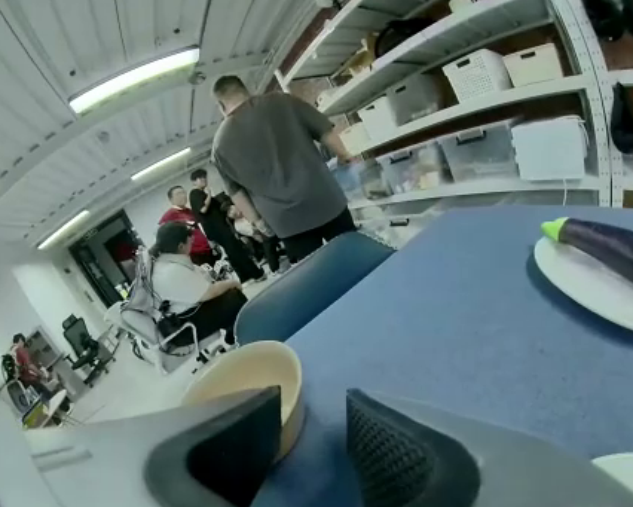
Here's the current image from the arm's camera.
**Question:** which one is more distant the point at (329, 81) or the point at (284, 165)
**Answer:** the point at (329, 81)

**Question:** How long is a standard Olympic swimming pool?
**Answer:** A standard Olympic swimming pool is 50 metres long.

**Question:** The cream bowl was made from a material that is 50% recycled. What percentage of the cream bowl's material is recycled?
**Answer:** 50%

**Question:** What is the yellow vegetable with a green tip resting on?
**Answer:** It's purple, on a white plate.

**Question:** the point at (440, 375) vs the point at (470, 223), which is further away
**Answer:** the point at (470, 223)

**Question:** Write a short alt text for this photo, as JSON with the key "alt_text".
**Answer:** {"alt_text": "Tilted view past two gripper fingers of a blue table in a room with storage shelves and several people"}

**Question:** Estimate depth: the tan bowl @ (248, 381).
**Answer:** about 0.6 feet

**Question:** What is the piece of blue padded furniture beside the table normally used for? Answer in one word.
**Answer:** Sitting

